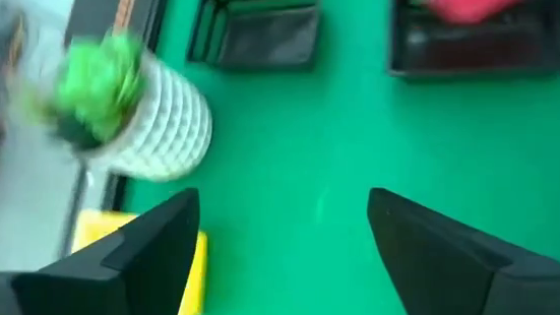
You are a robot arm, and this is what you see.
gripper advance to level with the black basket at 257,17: 0.360 m
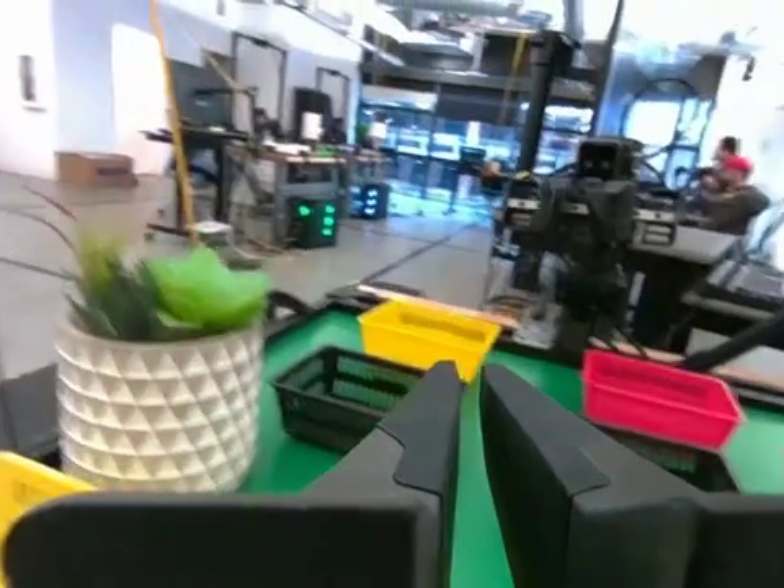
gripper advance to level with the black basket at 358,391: 0.381 m
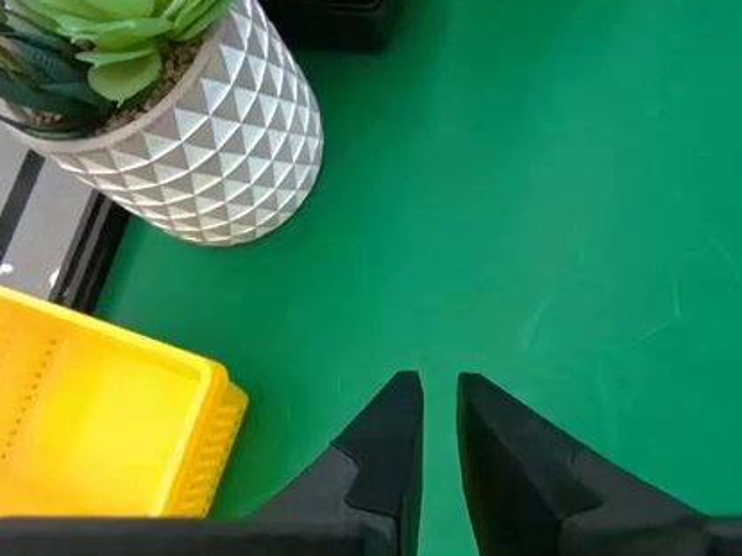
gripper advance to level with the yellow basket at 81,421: 0.201 m
